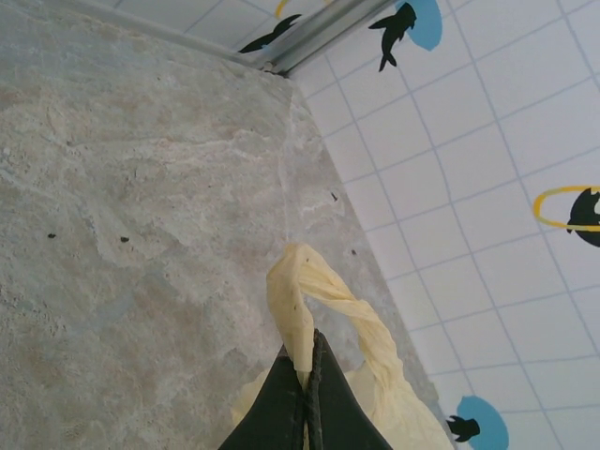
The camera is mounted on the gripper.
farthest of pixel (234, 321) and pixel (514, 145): pixel (514, 145)
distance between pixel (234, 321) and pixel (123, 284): 0.08 metres
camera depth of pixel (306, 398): 0.07 metres
